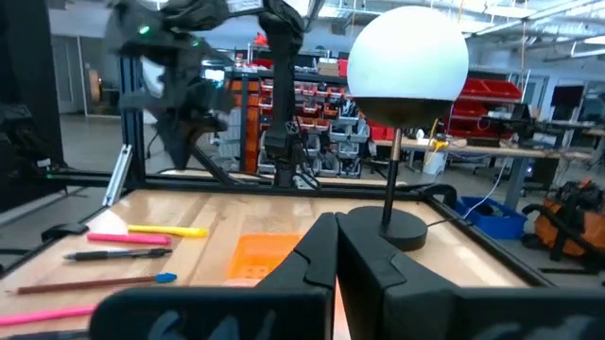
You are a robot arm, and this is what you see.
Operator: How far in front of the tool tip does the dark pen at x=146, y=253 sit along the approach axis, ignoring sideways offset? In m, please. A rough figure will do. Leave out the unit.
Robot: 0.28
Operator: Would lining up on the dark pen at x=146, y=253 mean heading right? Write 1 for yes and 0 for no.
Robot: 0
Operator: Determine the vertical component, in the gripper camera image, of the dark pen at x=146, y=253's offset from the gripper's pointing line. In m, please. A rough figure will do. Leave out the unit. Positive means up.
Robot: -0.22
